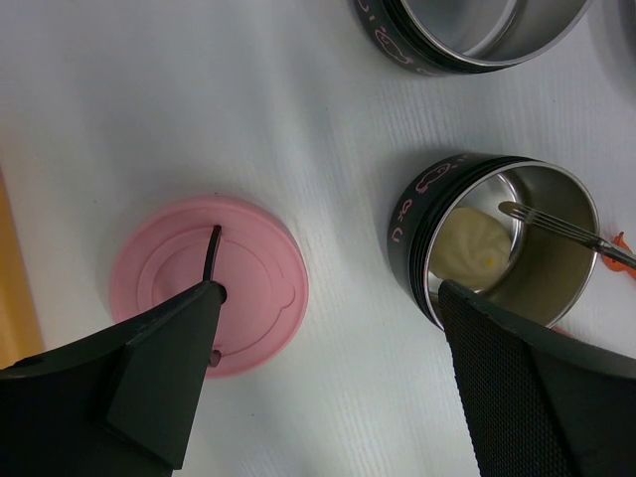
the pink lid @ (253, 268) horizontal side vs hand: left
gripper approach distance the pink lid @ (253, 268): 2.5in
